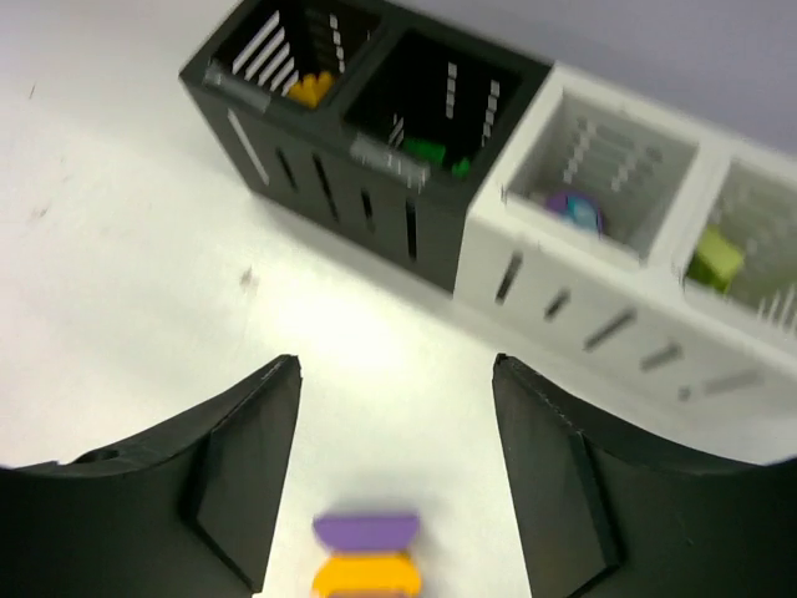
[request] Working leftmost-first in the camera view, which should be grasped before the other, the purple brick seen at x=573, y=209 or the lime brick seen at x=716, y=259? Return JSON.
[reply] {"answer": "the purple brick"}
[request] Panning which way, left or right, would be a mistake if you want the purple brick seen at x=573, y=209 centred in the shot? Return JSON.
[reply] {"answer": "left"}
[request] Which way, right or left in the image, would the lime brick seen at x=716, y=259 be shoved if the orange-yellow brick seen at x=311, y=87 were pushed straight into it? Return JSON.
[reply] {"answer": "right"}
